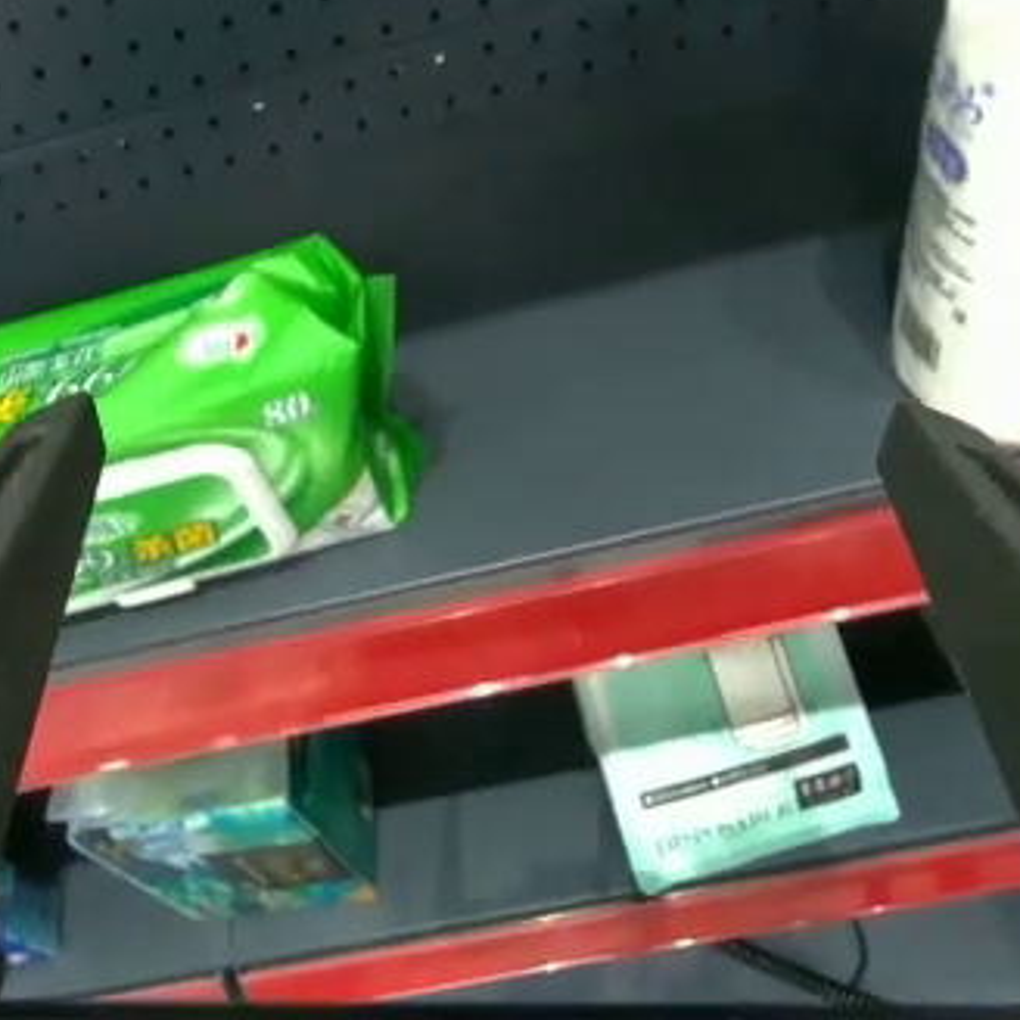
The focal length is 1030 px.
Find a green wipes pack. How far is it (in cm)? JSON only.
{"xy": [729, 729], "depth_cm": 65.2}
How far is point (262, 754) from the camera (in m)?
0.563
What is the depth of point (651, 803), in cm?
64.8
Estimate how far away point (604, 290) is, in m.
0.440
